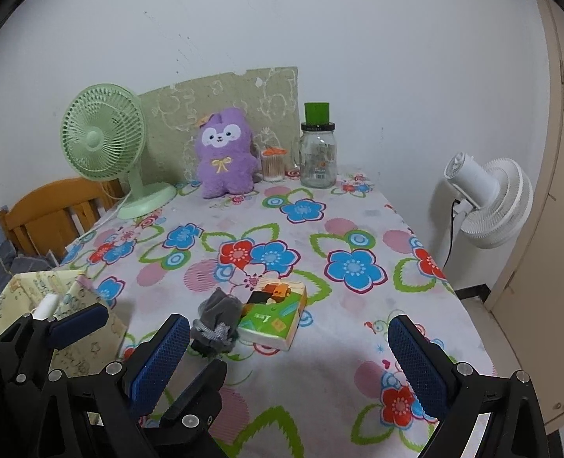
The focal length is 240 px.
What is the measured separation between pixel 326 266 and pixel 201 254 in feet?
0.606

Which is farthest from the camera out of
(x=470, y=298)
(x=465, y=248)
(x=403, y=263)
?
(x=470, y=298)

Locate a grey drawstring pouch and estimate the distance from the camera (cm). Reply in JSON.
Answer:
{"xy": [216, 325], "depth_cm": 19.4}

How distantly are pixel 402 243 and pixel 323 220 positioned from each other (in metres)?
0.136

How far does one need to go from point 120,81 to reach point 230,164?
1.446 feet

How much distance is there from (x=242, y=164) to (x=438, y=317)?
45.5 centimetres

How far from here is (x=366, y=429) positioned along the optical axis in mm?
133

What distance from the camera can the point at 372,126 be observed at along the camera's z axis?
576 millimetres

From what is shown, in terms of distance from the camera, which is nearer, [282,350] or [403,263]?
[282,350]

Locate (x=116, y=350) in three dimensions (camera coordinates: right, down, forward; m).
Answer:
(-0.189, 0.131, 0.199)

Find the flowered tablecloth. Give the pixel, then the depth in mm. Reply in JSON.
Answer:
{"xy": [330, 372], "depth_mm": 184}

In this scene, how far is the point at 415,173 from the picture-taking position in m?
0.643

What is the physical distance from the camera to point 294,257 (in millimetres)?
327

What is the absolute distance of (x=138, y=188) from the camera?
1.697 feet

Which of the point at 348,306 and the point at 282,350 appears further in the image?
the point at 348,306

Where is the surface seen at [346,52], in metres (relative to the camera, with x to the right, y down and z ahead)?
(0.154, -0.446, 0.472)

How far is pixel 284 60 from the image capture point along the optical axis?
0.487 m

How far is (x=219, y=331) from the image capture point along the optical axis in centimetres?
19.0

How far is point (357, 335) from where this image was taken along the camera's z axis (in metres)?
0.215

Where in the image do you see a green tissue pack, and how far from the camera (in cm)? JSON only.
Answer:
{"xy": [275, 317], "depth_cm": 21.3}
